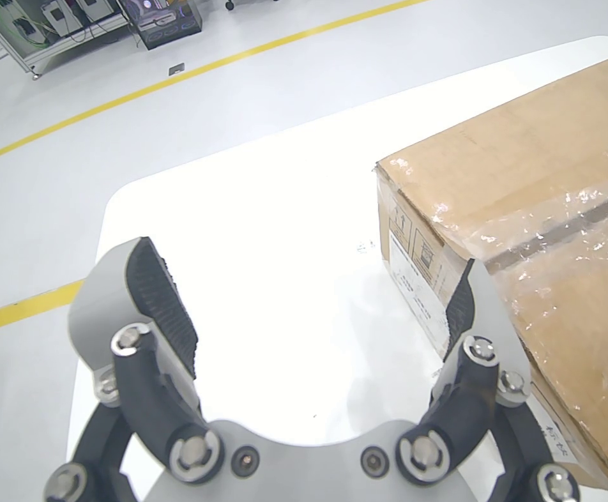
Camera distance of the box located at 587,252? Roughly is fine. around 16cm
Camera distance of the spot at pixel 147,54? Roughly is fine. around 227cm
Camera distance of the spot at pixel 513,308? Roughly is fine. around 16cm
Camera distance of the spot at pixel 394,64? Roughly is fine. around 160cm
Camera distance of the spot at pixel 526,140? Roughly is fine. around 22cm
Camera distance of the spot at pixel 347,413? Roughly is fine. around 30cm
